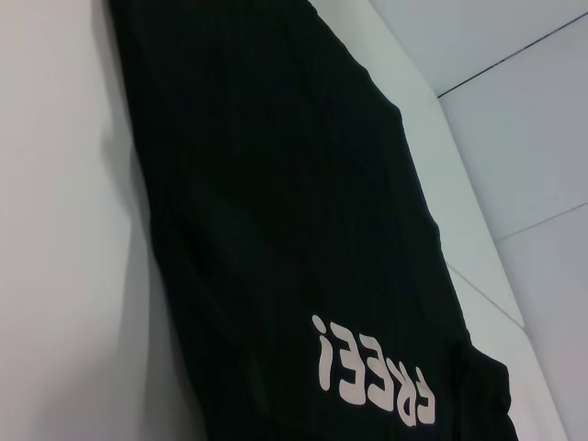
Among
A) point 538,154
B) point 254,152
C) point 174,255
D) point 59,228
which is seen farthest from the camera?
point 538,154

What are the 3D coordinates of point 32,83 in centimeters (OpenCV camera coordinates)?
(-11.2, -6.2, 24.9)

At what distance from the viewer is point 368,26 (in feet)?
3.110

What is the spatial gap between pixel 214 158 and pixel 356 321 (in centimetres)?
16.7

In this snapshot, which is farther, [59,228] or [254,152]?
[254,152]

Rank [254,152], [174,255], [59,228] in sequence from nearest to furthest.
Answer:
[59,228] < [174,255] < [254,152]

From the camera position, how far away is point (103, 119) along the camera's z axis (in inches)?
10.99

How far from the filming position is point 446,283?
65.0cm

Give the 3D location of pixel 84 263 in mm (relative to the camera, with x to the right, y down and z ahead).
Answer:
(-83, 16, 230)

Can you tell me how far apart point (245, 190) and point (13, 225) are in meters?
0.165

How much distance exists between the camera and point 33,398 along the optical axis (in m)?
0.188

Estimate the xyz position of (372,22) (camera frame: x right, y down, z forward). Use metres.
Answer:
(0.148, -0.353, 0.984)

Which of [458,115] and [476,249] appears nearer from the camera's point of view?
[476,249]

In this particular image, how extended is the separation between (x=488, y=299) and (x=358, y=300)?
1.549 feet

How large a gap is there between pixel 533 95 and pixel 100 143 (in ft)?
3.502

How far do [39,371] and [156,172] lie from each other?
12.0cm

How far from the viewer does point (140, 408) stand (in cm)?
22.3

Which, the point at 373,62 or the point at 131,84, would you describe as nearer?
the point at 131,84

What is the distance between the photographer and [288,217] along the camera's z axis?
392 mm

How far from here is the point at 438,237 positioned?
709 mm

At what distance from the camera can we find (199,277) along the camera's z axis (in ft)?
0.889

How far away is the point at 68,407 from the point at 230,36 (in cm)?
32.3

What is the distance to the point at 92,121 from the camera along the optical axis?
27.1 centimetres
